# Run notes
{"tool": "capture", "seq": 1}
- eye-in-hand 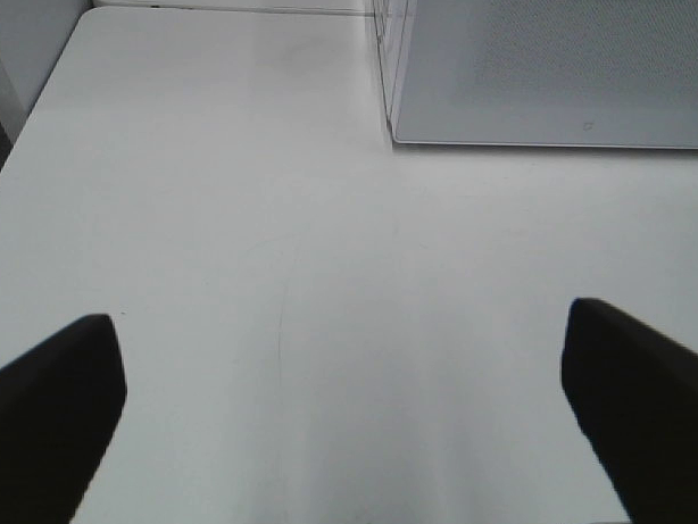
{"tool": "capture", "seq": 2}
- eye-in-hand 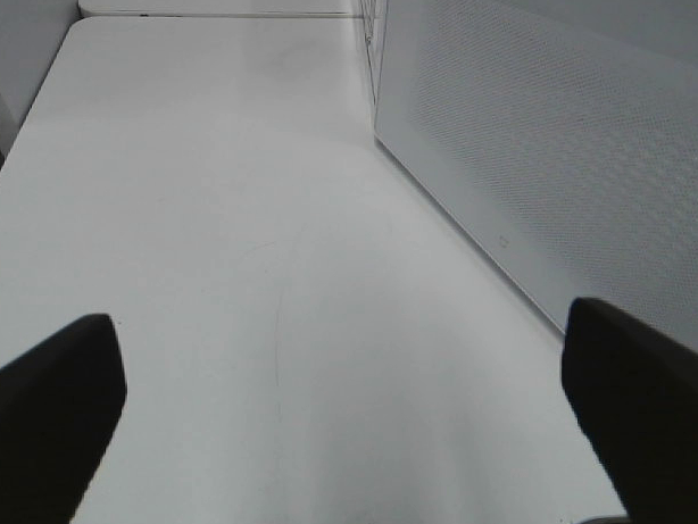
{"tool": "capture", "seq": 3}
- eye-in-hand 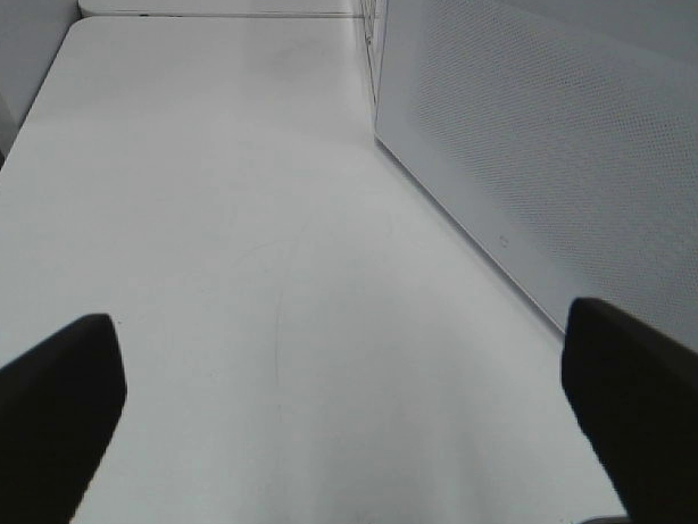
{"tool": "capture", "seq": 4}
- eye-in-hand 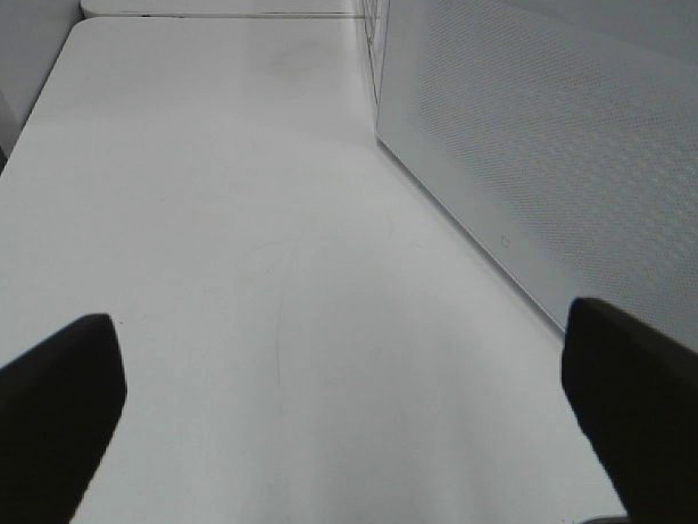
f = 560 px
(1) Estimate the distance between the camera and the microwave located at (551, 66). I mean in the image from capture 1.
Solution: Close to 46.0 cm.
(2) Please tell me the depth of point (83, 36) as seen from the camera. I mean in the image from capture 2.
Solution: That's 67.5 cm.
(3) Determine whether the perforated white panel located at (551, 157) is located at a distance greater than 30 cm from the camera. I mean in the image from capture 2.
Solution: Yes.
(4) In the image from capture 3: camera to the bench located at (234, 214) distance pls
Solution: Estimated at 49.2 cm.
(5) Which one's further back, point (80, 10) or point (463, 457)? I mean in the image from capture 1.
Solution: I'd go with point (80, 10).
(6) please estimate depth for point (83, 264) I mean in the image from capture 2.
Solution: 45.3 cm.
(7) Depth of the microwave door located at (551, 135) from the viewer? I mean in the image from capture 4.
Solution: The microwave door located at (551, 135) sits about 35.2 cm away.
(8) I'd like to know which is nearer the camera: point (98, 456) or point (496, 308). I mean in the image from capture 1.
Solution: That's point (98, 456).
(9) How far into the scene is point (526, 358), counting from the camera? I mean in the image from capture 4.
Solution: That's 40.9 cm.
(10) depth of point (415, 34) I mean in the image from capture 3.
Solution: 43.3 cm, roughly.
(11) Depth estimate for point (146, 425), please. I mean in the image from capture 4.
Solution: Somewhere near 37.1 cm.
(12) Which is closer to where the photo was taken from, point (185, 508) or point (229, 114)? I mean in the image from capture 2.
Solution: Point (185, 508) is closest.
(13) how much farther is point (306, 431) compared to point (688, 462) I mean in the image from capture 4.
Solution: Close to 28.4 cm.
